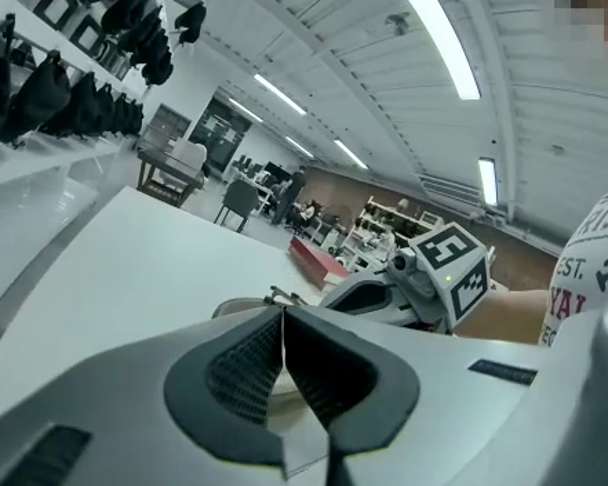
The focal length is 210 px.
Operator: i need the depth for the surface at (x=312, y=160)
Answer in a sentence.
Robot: In camera coordinates, the surface at (x=312, y=160) has a depth of 453.0 cm.
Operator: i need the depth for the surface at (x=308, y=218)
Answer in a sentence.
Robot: In camera coordinates, the surface at (x=308, y=218) has a depth of 440.2 cm.
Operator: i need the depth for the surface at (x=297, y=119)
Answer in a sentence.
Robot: In camera coordinates, the surface at (x=297, y=119) has a depth of 407.2 cm.
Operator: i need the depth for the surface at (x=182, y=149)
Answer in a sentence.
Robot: In camera coordinates, the surface at (x=182, y=149) has a depth of 208.5 cm.
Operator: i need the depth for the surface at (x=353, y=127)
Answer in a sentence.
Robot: In camera coordinates, the surface at (x=353, y=127) has a depth of 382.9 cm.
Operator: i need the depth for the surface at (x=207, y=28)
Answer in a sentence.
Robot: In camera coordinates, the surface at (x=207, y=28) has a depth of 225.5 cm.
